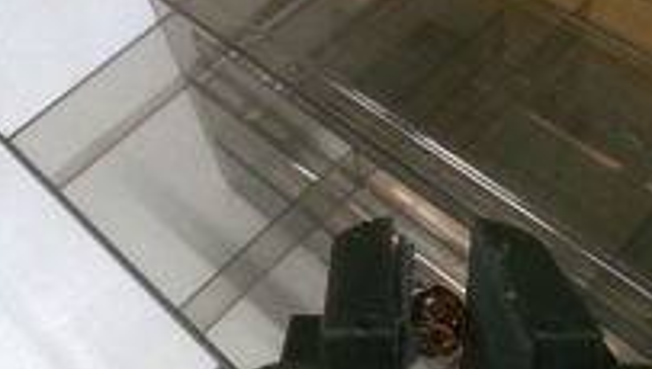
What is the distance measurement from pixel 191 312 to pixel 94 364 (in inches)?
4.33

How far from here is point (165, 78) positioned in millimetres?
230

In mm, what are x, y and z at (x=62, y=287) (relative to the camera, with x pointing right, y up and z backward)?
(-107, -42, -288)

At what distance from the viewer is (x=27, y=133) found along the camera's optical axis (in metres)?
0.203

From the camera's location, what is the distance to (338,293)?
0.279 feet

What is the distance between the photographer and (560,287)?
8.2 cm

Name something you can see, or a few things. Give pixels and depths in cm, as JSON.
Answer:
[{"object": "open drawer", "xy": [165, 181], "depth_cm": 31.3}]

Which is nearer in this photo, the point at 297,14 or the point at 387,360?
the point at 387,360

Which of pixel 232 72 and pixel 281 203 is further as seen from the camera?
pixel 281 203

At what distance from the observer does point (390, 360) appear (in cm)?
7.6

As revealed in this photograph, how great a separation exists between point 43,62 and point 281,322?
0.199 meters

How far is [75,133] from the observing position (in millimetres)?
216

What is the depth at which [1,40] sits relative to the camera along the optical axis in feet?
1.256

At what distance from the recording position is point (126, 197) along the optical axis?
31.1cm

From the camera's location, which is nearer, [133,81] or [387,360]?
[387,360]

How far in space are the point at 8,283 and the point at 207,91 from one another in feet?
0.424

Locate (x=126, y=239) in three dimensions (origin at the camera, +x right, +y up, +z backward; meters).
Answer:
(-0.083, -0.023, -0.298)

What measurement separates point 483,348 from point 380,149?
0.096 meters
